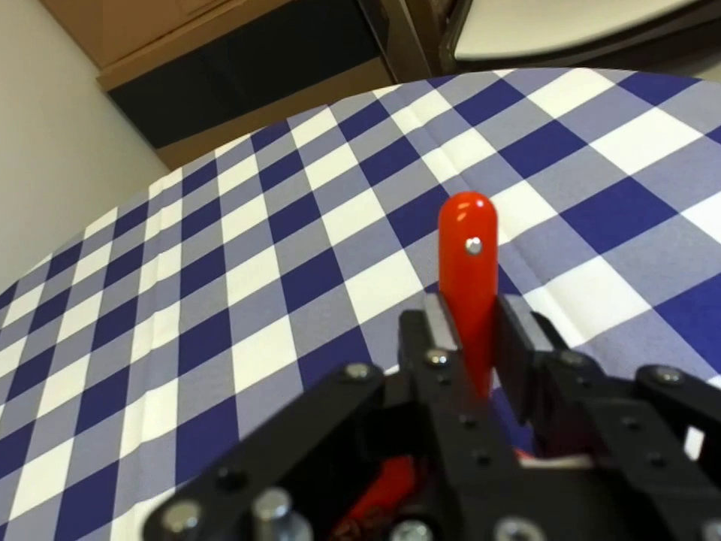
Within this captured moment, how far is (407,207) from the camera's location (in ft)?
1.241

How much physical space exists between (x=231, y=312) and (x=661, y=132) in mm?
296

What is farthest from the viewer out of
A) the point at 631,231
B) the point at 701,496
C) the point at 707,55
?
the point at 707,55

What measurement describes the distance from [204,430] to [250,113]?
2.925 feet

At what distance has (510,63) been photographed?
0.783m

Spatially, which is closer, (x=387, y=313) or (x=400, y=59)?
(x=387, y=313)

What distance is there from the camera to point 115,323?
0.458m

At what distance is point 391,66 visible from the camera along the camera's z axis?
3.275 feet

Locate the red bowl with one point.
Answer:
[381, 488]

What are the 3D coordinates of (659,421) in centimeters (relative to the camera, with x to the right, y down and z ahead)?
(5.4, 2.7, 9.9)

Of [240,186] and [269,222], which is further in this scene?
[240,186]

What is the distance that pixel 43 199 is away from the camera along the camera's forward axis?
3.020 ft

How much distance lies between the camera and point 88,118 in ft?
3.510

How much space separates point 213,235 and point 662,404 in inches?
16.37

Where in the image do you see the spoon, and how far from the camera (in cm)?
[469, 255], 16.1 cm

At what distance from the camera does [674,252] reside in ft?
0.844

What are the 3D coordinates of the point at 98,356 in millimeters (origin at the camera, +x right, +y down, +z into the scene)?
(-207, 68, 436)

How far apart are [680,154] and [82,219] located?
96.0cm

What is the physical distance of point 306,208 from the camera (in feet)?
1.441
